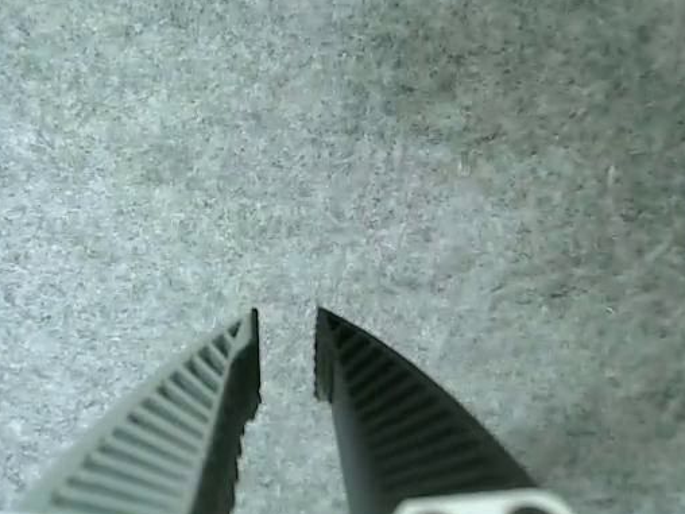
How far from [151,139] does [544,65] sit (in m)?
0.13

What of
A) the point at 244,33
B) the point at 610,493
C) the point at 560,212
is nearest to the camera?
the point at 244,33

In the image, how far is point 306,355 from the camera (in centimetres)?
23.1

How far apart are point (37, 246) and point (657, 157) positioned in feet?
0.70

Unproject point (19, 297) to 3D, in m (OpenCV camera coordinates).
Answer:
(-0.117, 0.015, 0.217)

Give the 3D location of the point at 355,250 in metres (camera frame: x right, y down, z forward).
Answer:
(0.005, -0.002, 0.217)

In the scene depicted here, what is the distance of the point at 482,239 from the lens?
8.56 inches

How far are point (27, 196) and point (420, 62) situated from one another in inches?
5.49

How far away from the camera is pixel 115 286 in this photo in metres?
0.22

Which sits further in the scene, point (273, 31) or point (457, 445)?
point (273, 31)

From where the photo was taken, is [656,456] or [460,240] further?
[656,456]

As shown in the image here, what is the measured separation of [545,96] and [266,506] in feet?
0.63

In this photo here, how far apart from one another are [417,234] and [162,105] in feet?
0.32

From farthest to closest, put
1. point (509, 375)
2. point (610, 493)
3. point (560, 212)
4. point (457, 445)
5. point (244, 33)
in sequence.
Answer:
point (610, 493), point (509, 375), point (560, 212), point (244, 33), point (457, 445)

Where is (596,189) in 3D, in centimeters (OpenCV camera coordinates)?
(8.6, -2.3, 21.3)

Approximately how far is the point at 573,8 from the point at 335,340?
0.449 feet

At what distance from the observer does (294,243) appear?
21.5cm

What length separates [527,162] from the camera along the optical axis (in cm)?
20.8

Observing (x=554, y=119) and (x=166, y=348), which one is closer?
(x=554, y=119)

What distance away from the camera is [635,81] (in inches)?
7.89

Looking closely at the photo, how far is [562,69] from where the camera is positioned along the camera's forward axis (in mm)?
198

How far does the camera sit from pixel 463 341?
0.23 meters

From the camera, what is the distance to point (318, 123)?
200 millimetres
